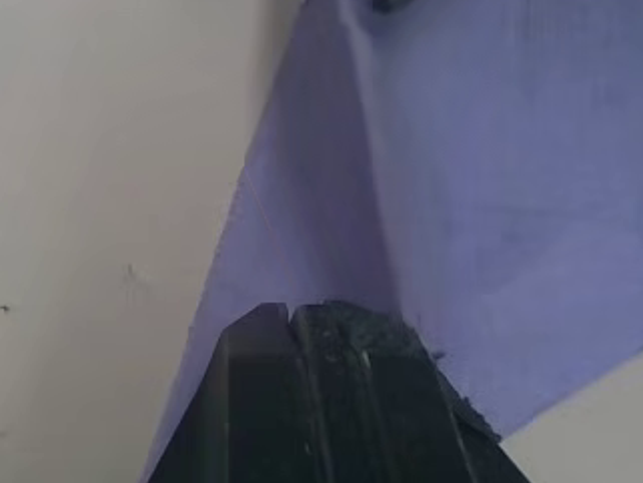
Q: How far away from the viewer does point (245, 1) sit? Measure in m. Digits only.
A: 0.122
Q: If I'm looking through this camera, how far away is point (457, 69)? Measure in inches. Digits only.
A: 4.5
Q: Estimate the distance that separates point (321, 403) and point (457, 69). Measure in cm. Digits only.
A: 6.3
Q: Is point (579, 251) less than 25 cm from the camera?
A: yep
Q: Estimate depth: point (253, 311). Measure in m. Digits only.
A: 0.084
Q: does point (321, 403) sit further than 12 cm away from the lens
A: nope
